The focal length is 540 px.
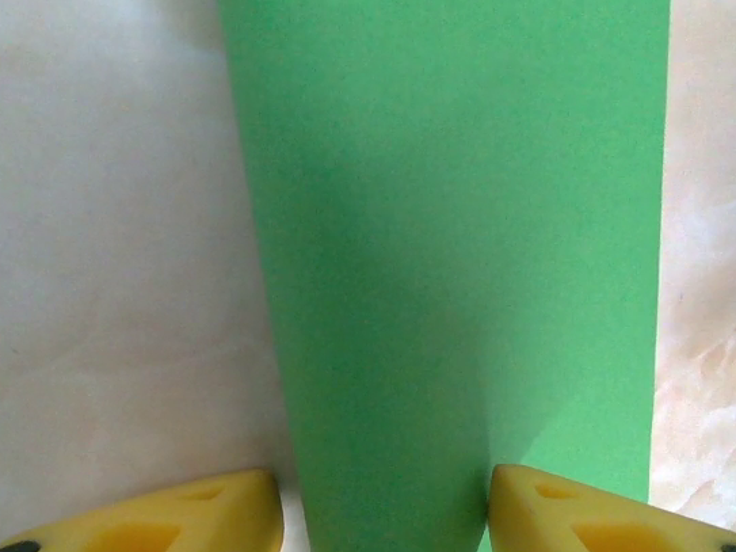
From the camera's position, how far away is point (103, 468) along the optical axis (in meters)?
0.08

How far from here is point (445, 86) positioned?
84mm

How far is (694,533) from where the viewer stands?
2.57 inches

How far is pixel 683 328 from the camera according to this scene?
0.12m

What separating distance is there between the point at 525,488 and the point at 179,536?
4.9 cm

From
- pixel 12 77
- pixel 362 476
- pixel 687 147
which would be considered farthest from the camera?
pixel 687 147

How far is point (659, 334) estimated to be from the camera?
0.12 meters

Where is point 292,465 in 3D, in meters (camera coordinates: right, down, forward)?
(-0.013, 0.033, 0.090)

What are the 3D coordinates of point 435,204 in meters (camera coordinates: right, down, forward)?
(0.011, -0.012, 0.087)

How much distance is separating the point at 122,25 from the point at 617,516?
9.2 cm

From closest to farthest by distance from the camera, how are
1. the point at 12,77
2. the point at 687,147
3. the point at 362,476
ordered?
the point at 12,77 → the point at 362,476 → the point at 687,147

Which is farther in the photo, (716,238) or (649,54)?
(716,238)

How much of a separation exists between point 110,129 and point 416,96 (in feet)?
0.14

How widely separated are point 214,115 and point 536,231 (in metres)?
0.06

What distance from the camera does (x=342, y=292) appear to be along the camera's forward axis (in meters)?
0.08

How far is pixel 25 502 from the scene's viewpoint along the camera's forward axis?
7.5 cm

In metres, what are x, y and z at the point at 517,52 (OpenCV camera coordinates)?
(0.025, -0.037, 0.089)

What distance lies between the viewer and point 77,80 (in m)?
0.07

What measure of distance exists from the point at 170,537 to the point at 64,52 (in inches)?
2.52

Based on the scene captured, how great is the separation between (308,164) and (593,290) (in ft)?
0.21

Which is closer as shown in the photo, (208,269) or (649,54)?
(208,269)

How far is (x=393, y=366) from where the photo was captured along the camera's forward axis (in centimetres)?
8.9

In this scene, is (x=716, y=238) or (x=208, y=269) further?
(x=716, y=238)
